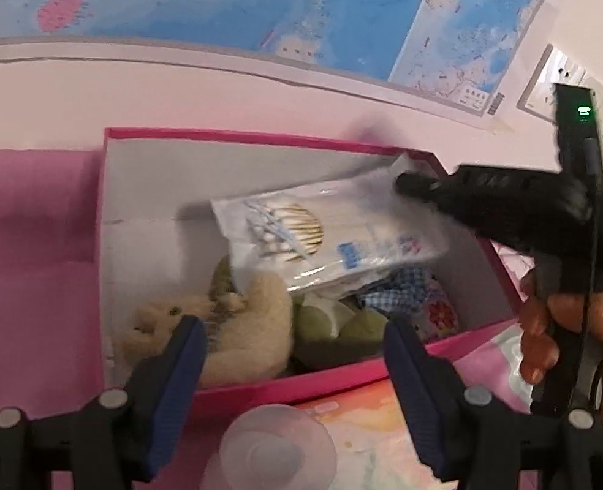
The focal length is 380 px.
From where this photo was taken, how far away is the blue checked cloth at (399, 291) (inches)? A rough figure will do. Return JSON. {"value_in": 11}
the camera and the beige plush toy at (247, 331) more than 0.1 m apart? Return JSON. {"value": true}
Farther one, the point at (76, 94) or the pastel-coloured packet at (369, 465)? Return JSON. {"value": "point at (76, 94)"}
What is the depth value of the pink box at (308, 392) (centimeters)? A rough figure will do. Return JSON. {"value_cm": 19}
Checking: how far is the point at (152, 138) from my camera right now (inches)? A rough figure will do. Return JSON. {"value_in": 10}
